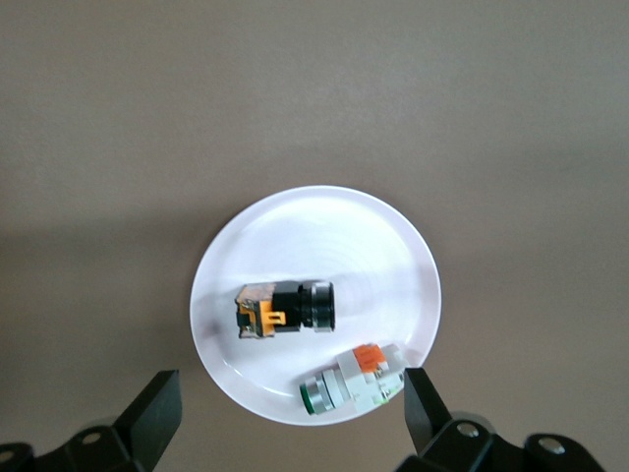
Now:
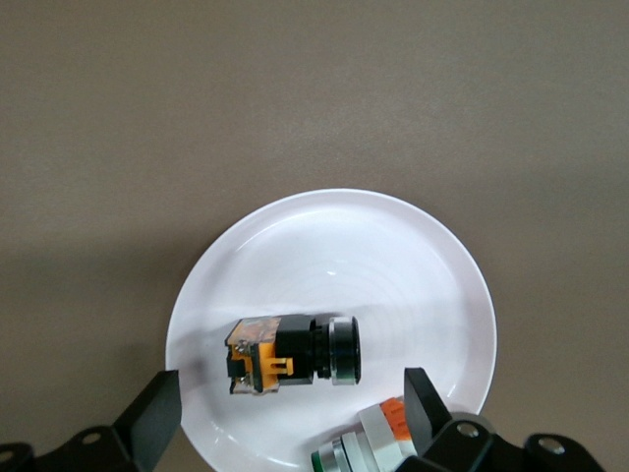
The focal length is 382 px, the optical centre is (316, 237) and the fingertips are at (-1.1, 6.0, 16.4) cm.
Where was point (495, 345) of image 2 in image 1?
[440, 306]
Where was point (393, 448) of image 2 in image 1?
[359, 378]
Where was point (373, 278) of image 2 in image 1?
[348, 253]
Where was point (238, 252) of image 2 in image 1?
[243, 233]
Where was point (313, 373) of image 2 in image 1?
[300, 323]
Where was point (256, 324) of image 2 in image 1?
[257, 288]
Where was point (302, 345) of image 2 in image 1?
[291, 303]
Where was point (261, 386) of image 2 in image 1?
[262, 333]
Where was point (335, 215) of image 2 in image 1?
[318, 205]
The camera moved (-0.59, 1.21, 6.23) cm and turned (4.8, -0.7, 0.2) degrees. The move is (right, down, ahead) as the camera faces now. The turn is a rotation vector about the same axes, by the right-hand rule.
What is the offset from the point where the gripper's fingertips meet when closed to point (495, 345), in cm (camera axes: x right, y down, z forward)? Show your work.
In image 1: (440, 306)
Lens distortion: small
With the camera's turn undone = (440, 306) rotated by (-4.8, 0.7, -0.2) degrees = (448, 340)
Disparity in x = 448 − 495 = -47 px
Pixels from centre = 448 − 316 = 132 px
Depth = (focal length × move right − pixels from centre × move ahead) / disparity = (382 × (-0.59) − 132 × 6.23) / (-47) = (-225.38 − 822.36) / (-47) = -1047.74 / (-47) = 22.3 cm
Right of the camera ≈ 10.6 cm
Down from the camera ≈ 6.4 cm
Offset = (right, down, depth) − fingertips = (10.6, 6.4, 22.3) − (-1.1, 6.0, 16.4) = (11.7, 0.4, 5.9) cm
Would closing now pinch that exact spot? no
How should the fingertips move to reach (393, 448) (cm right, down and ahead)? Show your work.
In image 1: (359, 378)
Lens distortion: small
With the camera's turn undone = (359, 378) rotated by (-4.8, 0.7, -0.2) degrees = (366, 416)
Disparity in y = 416 − 448 = -32 px
Pixels from centre = 416 − 237 = 179 px
Depth = (focal length × move down − pixels from centre × move ahead) / disparity = (382 × 1.21 − 179 × 6.23) / (-32) = (462.22 − 1115.17) / (-32) = -652.95 / (-32) = 20.4 cm
Right of the camera = (x − centre x) × depth / focal length = (393 − 316) × 20.4 / 382 = 4.1 cm
Down from the camera = (y − centre y) × depth / focal length = (448 − 237) × 20.4 / 382 = 11.3 cm
Offset = (right, down, depth) − fingertips = (4.1, 11.3, 20.4) − (-1.1, 6.0, 16.4) = (5.2, 5.3, 4.0) cm
Would closing now pinch that exact spot? no
